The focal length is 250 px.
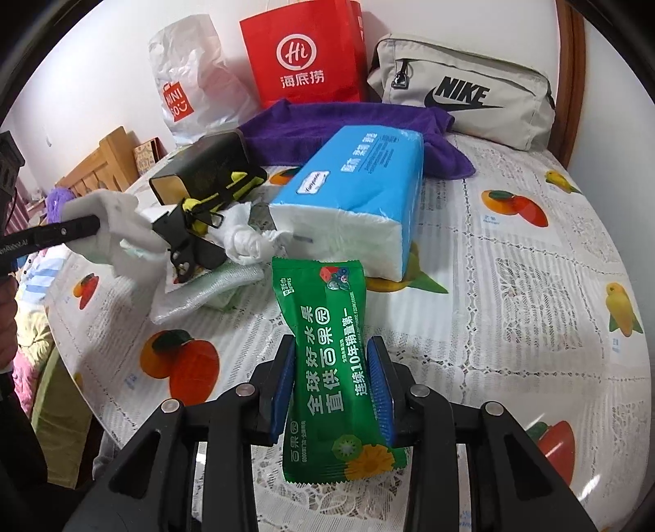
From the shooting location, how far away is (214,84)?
0.37 meters

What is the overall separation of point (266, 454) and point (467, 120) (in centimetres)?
49.8

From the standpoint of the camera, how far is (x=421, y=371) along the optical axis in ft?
0.43

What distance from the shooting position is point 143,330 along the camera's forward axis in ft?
0.56

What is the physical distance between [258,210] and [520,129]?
1.466ft

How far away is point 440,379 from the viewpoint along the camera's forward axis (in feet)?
0.41

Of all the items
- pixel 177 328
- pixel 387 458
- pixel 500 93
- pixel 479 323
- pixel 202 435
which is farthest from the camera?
pixel 500 93

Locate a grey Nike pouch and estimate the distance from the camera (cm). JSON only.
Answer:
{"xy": [462, 90], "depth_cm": 29.1}

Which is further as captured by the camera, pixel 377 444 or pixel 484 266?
pixel 484 266

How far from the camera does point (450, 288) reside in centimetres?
16.2

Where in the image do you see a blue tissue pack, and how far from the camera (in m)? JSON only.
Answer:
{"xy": [352, 197], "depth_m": 0.146}

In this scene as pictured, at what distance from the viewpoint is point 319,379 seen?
10.4 cm

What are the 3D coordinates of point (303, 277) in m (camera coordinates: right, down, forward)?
(-0.016, 0.000, 0.138)

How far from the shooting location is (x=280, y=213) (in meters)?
0.16

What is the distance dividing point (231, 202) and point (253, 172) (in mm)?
49

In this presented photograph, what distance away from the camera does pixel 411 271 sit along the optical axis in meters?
0.18

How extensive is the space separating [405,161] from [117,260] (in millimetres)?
244

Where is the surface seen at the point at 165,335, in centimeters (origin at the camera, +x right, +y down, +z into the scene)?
(-13.3, 4.6, 16.4)

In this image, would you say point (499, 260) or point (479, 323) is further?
point (499, 260)
